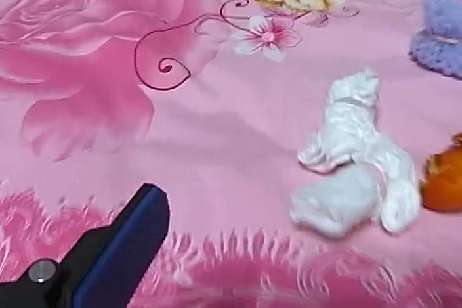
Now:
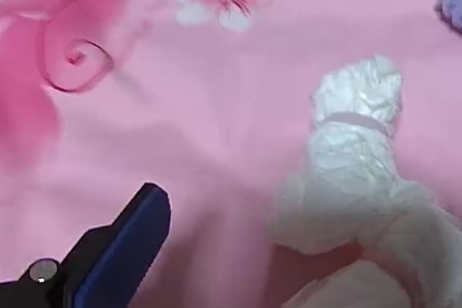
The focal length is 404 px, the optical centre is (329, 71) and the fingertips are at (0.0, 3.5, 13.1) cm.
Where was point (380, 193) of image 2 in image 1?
[364, 138]
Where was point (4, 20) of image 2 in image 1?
[100, 39]
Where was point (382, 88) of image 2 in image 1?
[368, 86]
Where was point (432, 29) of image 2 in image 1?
[405, 64]
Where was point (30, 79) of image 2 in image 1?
[128, 79]
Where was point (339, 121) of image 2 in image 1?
[342, 102]
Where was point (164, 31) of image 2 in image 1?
[226, 57]
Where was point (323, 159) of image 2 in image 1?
[332, 118]
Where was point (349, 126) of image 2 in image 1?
[347, 104]
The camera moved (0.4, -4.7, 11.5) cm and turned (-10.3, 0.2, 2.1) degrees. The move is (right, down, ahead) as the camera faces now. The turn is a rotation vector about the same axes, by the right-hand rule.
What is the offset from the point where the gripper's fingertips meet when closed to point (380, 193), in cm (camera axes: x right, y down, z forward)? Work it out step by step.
Same point in image 1: (364, 138)
Lens distortion: small
With the camera's turn undone = (364, 138) rotated by (10.3, -0.2, -2.1) degrees = (363, 63)
Disparity in y = 63 − 193 = -130 px
Pixels from centre = 63 − 71 = -8 px
Depth = (focal length × move down − pixels from centre × move ahead) ÷ disparity = (404 × (-4.7) − (-8) × 11.5) ÷ (-130) = (-1898.8 − (-92)) ÷ (-130) = -1806.8 ÷ (-130) = 13.9 cm
Right of the camera = (x − centre x) × depth ÷ focal length = (380 − 329) × 13.9 ÷ 404 = 1.8 cm
Down from the camera = (y − centre y) × depth ÷ focal length = (193 − 71) × 13.9 ÷ 404 = 4.2 cm
Offset = (right, down, depth) − fingertips = (1.8, 4.2, 13.9) − (0.0, 3.5, 13.1) = (1.8, 0.7, 0.8) cm
Would closing now pinch that exact spot? maybe
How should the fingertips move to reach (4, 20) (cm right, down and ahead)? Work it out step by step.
Same point in image 1: (100, 39)
Lens distortion: too large to triangulate
Depth by eye ≈ 20.7 cm
Right of the camera ≈ -22.1 cm
Down from the camera ≈ -3.5 cm
Offset = (right, down, depth) − fingertips = (-22.1, -3.5, 20.7) − (0.0, 3.5, 13.1) = (-22.1, -7.0, 7.6) cm
Would closing now pinch that exact spot? no
